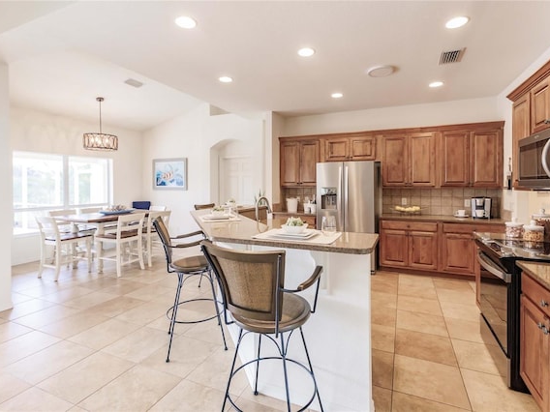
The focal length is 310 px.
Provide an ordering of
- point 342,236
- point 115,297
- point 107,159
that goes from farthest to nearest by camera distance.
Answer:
point 107,159 → point 115,297 → point 342,236

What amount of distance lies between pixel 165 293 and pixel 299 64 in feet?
10.3

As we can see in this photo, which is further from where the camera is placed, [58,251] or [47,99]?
[47,99]

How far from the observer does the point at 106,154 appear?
679 cm

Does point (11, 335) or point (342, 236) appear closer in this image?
point (342, 236)

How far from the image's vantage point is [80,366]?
2306 millimetres

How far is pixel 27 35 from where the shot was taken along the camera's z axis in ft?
8.67

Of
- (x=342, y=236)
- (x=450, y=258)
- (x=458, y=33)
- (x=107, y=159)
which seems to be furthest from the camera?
(x=107, y=159)

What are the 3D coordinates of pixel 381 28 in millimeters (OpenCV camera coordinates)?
(885, -1473, 2624)

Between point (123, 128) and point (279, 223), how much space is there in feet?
18.8

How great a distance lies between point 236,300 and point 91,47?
109 inches

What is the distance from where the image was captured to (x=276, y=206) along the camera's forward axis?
5.63 meters

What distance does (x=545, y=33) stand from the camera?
2.78 meters

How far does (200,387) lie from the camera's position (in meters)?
2.09

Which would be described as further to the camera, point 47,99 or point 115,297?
point 47,99

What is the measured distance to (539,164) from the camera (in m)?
2.40

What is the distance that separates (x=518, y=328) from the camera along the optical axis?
206 cm

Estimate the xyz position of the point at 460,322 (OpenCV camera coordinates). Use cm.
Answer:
(183, 115, 314)

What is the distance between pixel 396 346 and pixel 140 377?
2.03 m

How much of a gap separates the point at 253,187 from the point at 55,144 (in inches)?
152

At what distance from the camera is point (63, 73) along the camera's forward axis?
462 cm

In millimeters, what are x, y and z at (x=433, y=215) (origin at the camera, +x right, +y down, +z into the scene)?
(2516, 146, 5061)

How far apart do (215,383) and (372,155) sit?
13.4 ft
